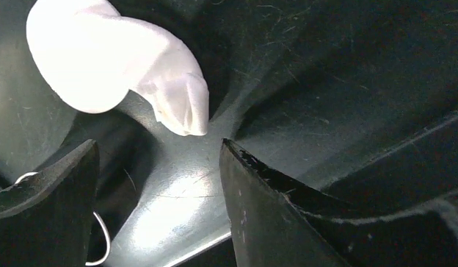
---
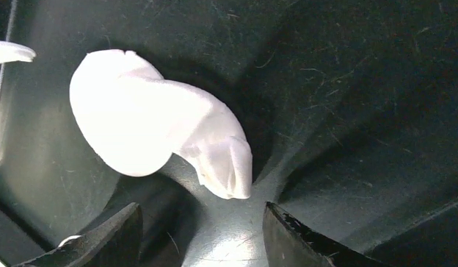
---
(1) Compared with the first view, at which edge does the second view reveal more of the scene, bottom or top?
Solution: Top
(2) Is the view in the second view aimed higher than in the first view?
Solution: Yes
